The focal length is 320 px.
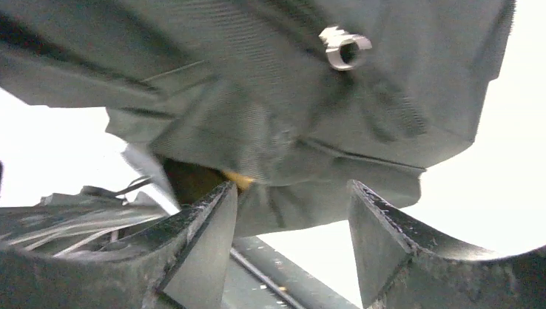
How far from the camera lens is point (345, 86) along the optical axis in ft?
0.415

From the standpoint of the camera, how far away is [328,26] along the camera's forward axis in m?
0.101

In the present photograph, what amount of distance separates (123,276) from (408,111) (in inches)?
4.71

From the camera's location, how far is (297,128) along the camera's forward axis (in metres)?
0.138

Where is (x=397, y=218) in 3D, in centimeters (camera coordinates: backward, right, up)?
(-9.4, 3.7, -1.9)

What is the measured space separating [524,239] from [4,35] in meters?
0.318

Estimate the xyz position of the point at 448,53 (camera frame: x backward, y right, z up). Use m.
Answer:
(-0.206, 0.118, 0.068)

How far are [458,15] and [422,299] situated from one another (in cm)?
20.0

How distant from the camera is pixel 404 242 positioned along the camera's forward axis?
74 millimetres

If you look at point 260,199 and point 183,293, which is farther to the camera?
point 260,199

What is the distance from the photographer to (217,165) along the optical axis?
200 mm

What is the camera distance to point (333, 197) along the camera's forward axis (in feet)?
0.723

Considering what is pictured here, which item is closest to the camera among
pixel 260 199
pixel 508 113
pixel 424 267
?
pixel 424 267

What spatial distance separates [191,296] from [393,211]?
0.212 feet

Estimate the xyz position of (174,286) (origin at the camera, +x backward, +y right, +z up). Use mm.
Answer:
(-74, -22, -30)

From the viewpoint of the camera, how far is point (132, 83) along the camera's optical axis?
164 mm

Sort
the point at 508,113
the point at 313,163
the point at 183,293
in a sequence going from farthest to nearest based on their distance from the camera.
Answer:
the point at 508,113
the point at 313,163
the point at 183,293

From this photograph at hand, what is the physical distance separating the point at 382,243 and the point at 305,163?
8.2cm

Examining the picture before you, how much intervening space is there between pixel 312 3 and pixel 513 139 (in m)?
0.229

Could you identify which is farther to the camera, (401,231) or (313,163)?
(313,163)

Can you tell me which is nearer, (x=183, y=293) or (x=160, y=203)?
(x=183, y=293)

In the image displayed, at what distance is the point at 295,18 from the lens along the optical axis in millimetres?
97

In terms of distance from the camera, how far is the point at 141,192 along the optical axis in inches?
21.41
